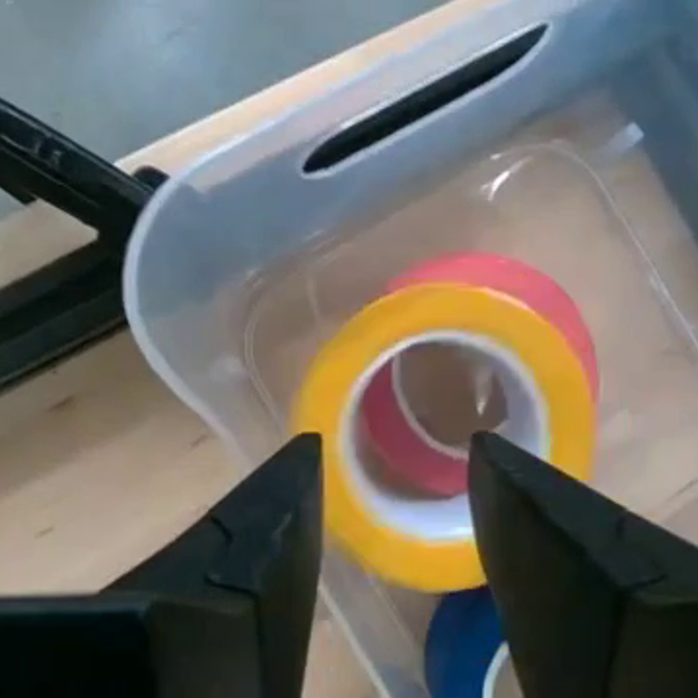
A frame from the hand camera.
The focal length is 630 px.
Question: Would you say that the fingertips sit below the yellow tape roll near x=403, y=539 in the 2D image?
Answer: nope

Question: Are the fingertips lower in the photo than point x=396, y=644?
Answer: nope

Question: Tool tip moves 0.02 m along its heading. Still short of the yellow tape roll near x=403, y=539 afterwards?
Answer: nope

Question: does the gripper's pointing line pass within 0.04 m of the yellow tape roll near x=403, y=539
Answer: yep

